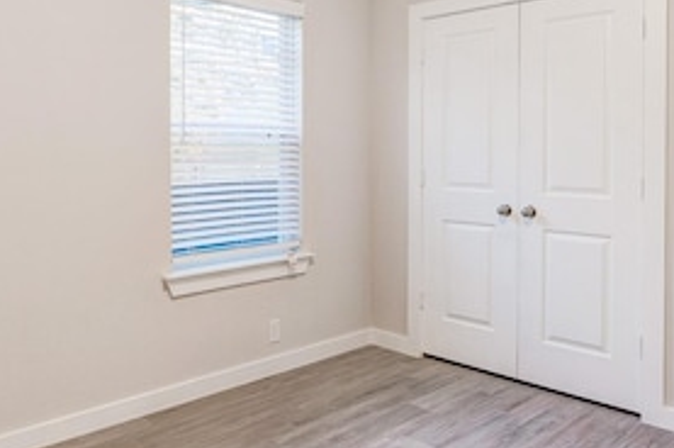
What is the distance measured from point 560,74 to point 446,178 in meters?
0.94

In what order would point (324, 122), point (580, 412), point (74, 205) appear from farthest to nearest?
point (324, 122) > point (580, 412) > point (74, 205)

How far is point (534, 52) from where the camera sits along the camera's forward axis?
11.7ft

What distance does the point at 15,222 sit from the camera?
2.74 meters

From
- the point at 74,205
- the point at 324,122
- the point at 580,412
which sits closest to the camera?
the point at 74,205

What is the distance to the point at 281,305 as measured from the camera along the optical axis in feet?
12.9

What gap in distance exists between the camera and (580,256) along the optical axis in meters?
3.53

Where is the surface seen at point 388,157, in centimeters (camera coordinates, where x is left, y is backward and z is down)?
(-33, -434, -47)

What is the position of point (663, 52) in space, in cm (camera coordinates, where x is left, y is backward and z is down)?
(-155, -311, -84)

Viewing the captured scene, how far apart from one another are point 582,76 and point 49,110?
266 centimetres

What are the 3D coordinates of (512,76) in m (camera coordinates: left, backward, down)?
(-0.99, -3.67, -0.85)

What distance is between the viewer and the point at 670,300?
3231 millimetres

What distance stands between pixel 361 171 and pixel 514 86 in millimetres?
1187

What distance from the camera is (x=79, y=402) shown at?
304 centimetres

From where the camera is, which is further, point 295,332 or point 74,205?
point 295,332

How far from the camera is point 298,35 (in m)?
3.86

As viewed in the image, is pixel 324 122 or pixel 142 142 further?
pixel 324 122

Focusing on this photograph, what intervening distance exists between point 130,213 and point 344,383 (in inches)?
61.8

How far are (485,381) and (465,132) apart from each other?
1.45m

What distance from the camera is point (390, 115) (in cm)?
429

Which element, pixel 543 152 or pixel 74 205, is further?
pixel 543 152

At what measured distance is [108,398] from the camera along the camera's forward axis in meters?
3.15

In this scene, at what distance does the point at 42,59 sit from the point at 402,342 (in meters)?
2.82
